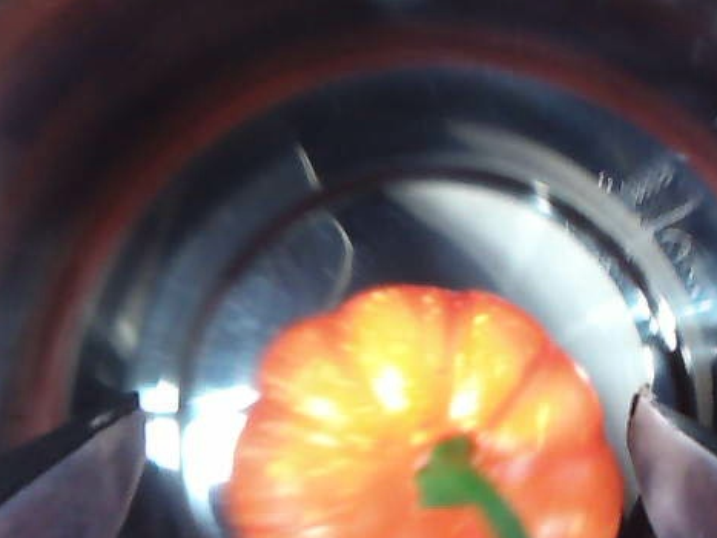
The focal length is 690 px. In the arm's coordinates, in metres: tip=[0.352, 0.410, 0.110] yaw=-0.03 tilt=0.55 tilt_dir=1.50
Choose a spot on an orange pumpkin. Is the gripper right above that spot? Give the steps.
Orange pumpkin: at (422, 464)
Spot straight below the gripper: (389, 411)
Error right in the picture ~ 0.004 m
Error up in the picture ~ -0.009 m
Picture right, in the arm's axes = (cos(yaw), sin(yaw)) = (cos(-0.03), sin(-0.03)) = (1.000, -0.030)
Picture up, in the arm's axes = (-sin(yaw), cos(yaw)) = (0.030, 1.000)
Move = error right * picture right + error up * picture up = 0.004 * (1.000, -0.030) + (-0.009) * (0.030, 1.000) = (0.004, -0.009) m
New position = tip + move = (0.352, 0.410) + (0.004, -0.009) = (0.356, 0.401) m
Distance to move = sqrt(0.004**2 + (-0.009)**2) = 0.010 m
Lined up (within 0.02 m)? 0.010 < 0.02, so yes
